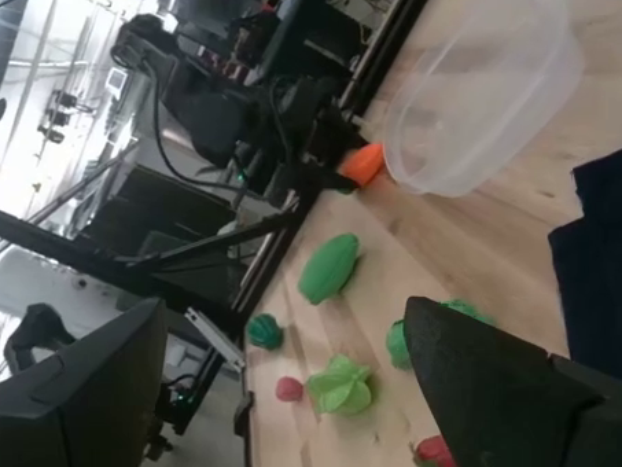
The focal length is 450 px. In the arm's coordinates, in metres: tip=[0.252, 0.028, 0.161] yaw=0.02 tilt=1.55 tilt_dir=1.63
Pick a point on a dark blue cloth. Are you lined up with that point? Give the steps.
Dark blue cloth: pixel (617, 249)
Spot straight below the gripper: right of the picture
Error right in the picture ≈ 0.057 m, after correcting for the viewing angle (in raw pixels, the point is left of the landing spot)
Error up in the picture ≈ 0.108 m
Picture right, in the arm's axes = (cos(yaw), sin(yaw)) = (cos(0.02), sin(0.02)) = (1.000, 0.020)
Picture up, in the arm's axes = (-sin(yaw), cos(yaw)) = (-0.020, 1.000)
Move = error right · picture right + error up · picture up = 0.057 · (1.000, 0.020) + 0.108 · (-0.020, 1.000) = (0.055, 0.109) m
Goal = tip + move = (0.252, 0.028) + (0.055, 0.109) = (0.307, 0.137) m
Length of the move = √(0.055² + 0.109²) = 0.122 m
Lined up (within 0.02 m)? 0.122 ≥ 0.02, so no
